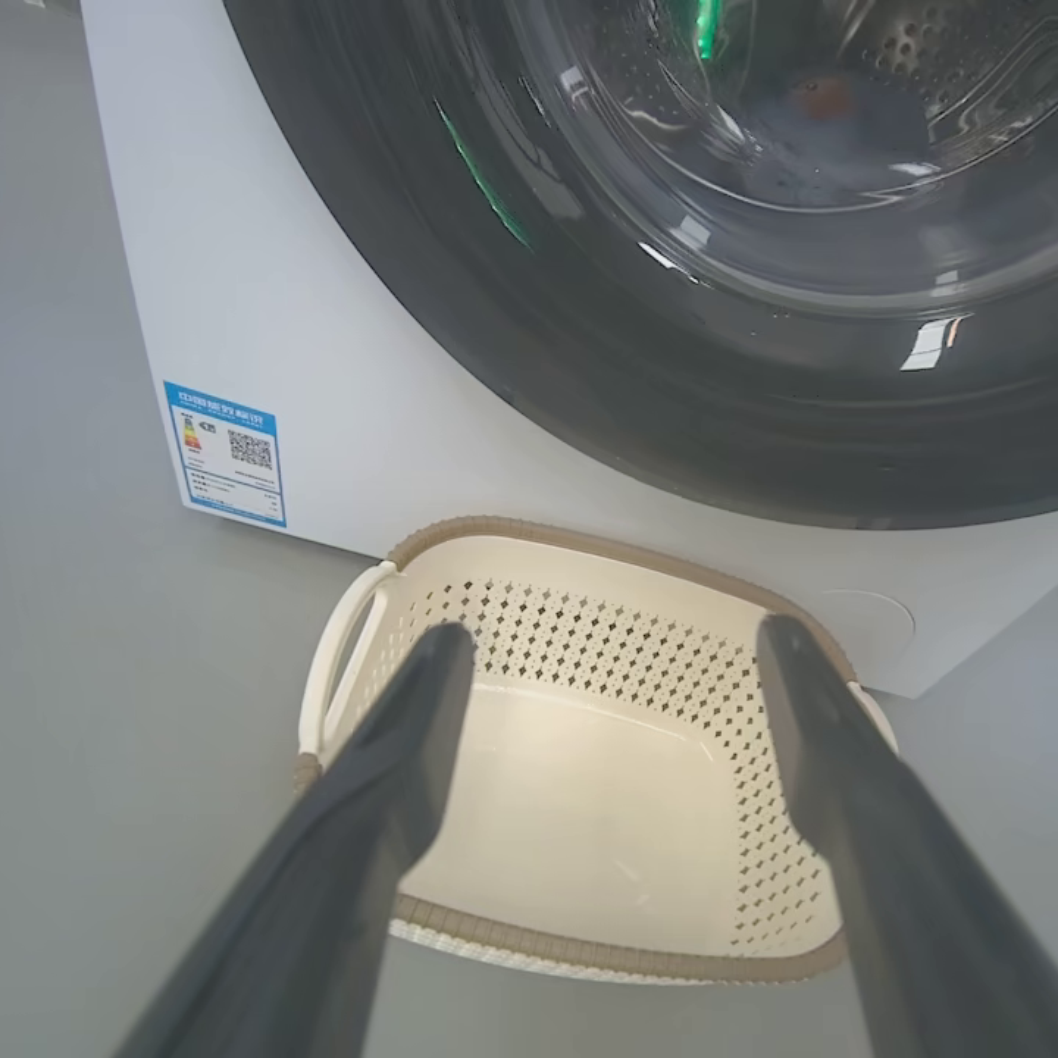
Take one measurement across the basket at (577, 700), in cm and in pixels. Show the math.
True size ≈ 23.1 cm
Endpoints: (563, 975), (586, 537)
Size in the image = √((586 − 563)² + (975 − 537)²) = 439 px
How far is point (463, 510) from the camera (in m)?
0.468
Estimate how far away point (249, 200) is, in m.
0.327
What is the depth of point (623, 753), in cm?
50.1
